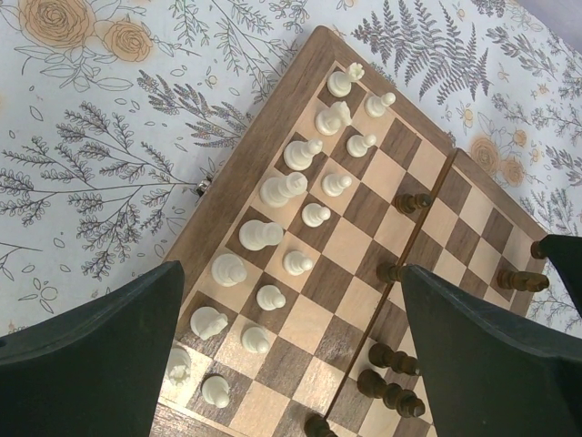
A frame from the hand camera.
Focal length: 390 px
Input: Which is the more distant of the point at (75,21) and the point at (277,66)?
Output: the point at (277,66)
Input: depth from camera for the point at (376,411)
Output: 275mm
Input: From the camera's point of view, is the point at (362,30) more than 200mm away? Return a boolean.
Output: true
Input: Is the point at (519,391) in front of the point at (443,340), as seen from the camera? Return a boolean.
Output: true
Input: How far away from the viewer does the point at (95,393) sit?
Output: 85mm
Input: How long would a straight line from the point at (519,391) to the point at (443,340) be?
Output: 37mm
